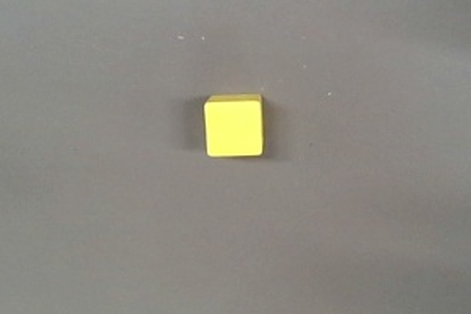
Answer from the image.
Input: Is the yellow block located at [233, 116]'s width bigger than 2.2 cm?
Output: Yes.
